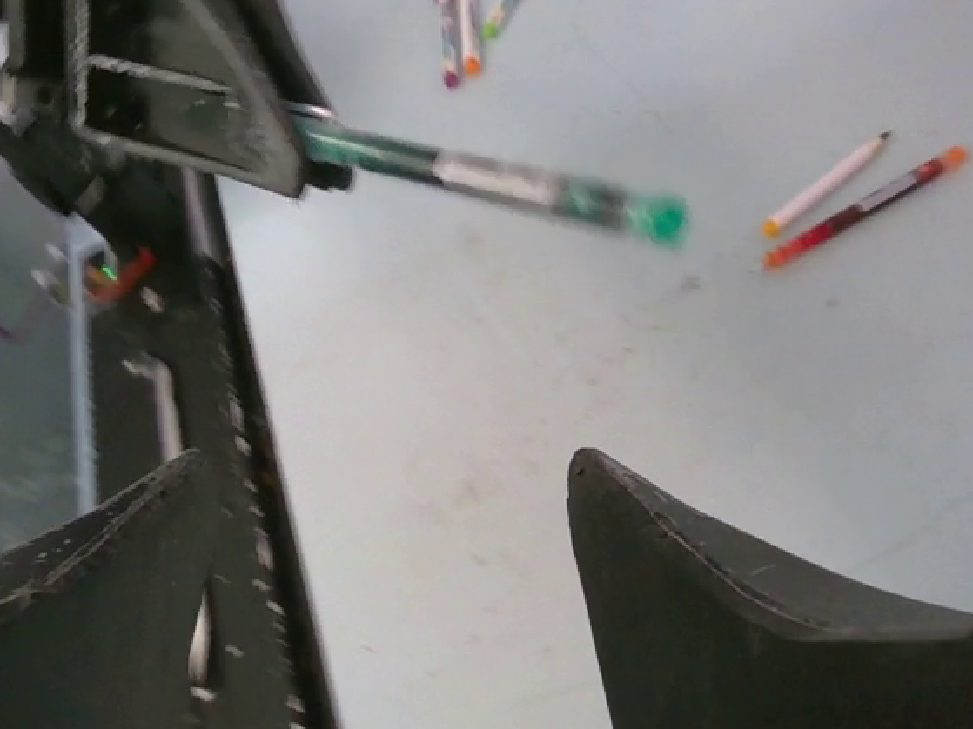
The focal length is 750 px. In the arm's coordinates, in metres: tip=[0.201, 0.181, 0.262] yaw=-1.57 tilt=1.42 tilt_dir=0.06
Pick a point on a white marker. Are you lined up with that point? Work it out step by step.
White marker: pixel (862, 155)
Spot straight below the gripper: (600, 661)
Offset right in the picture ~ 0.180 m
Offset up in the picture ~ 0.251 m
Picture right, in the arm's axes = (cos(yaw), sin(yaw)) = (cos(-1.57), sin(-1.57)) = (0.001, -1.000)
Picture up, in the arm's axes = (-sin(yaw), cos(yaw)) = (1.000, 0.001)
Move = offset right * picture right + offset up * picture up = 0.180 * (0.001, -1.000) + 0.251 * (1.000, 0.001) = (0.251, -0.180) m
Goal = tip + move = (0.201, 0.181) + (0.251, -0.180) = (0.452, 0.001) m
Length of the move = sqrt(0.251**2 + (-0.180)**2) = 0.309 m
Lined up (within 0.02 m)? 0.309 >= 0.02, so no
